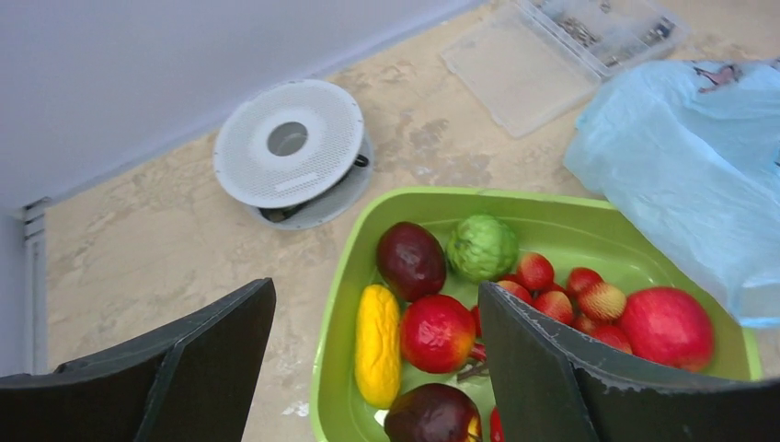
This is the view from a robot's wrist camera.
<question>To bring the lumpy green ball at (481, 247) toward the red ball at (667, 327), should the gripper drag it leftward in the image?</question>
<answer>no</answer>
<question>Put a dot at the midpoint of the dark purple-brown fruit at (411, 260) and the red ball at (667, 327): is the dark purple-brown fruit at (411, 260) to the dot's right or left?</question>
<answer>left</answer>
<question>To keep clear of the lumpy green ball at (481, 247), which way should the gripper head, left or right, from the camera's view?</question>
<answer>left</answer>
<question>If this photo were flipped upside down, would the red ball at (667, 327) appear below the lumpy green ball at (481, 247)?</question>
<answer>no</answer>
